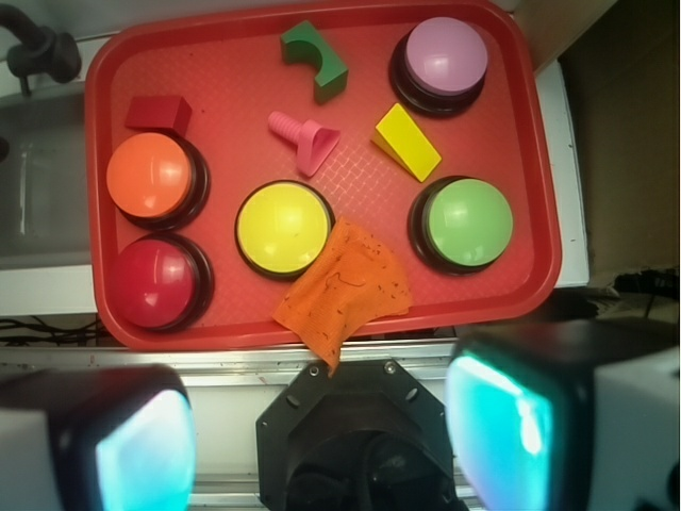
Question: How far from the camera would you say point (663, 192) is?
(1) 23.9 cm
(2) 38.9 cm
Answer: (1) 23.9 cm

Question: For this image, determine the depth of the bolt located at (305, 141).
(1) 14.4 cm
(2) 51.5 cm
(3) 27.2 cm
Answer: (3) 27.2 cm

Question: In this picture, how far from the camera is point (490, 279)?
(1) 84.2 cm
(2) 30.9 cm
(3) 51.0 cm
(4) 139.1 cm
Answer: (2) 30.9 cm

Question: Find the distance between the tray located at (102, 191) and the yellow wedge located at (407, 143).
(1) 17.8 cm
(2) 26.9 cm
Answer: (2) 26.9 cm

